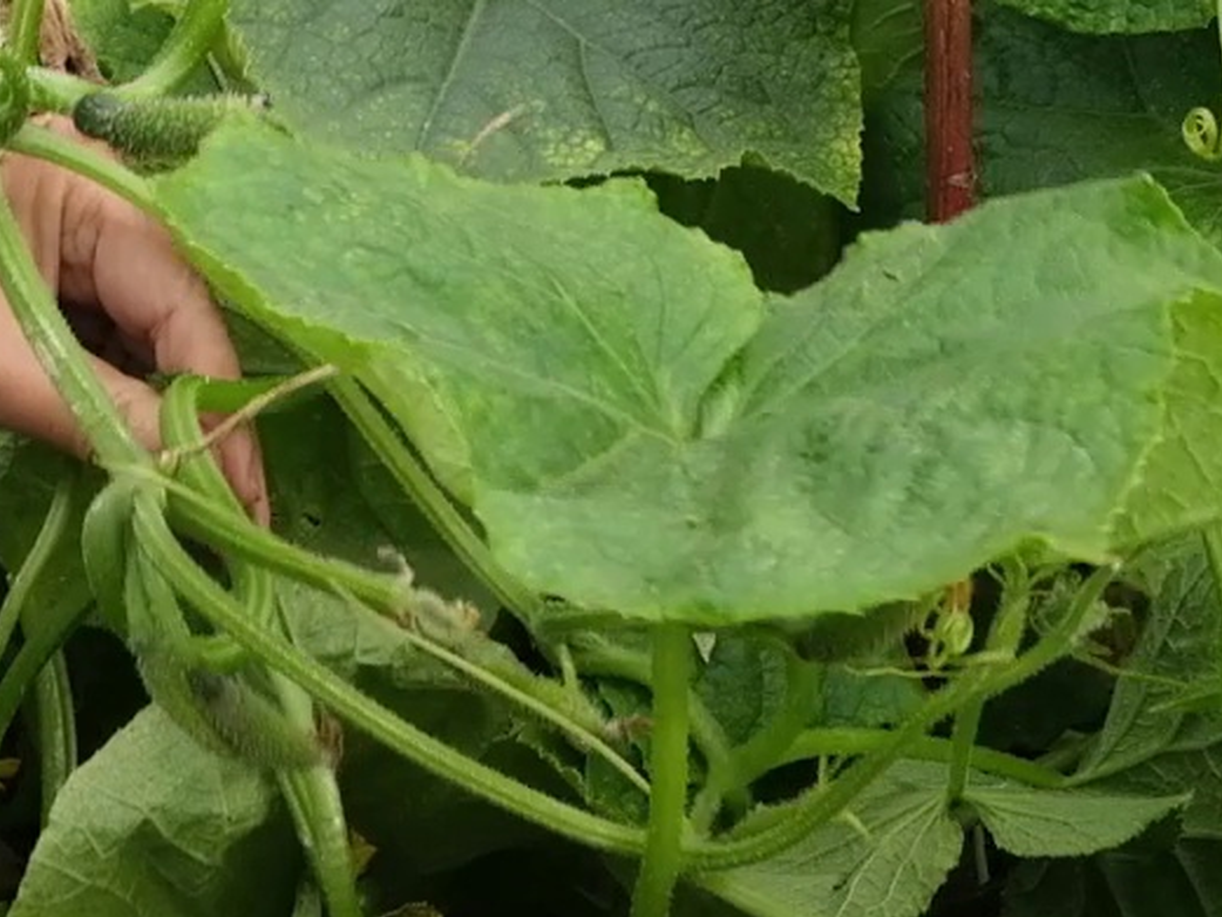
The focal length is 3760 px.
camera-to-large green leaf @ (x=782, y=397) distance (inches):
24.3
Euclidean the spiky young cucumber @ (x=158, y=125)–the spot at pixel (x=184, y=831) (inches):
6.2
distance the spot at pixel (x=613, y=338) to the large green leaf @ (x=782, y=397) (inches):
1.2
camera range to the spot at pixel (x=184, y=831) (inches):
32.7
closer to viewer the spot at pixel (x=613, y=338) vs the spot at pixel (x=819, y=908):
spot at pixel (x=613, y=338)
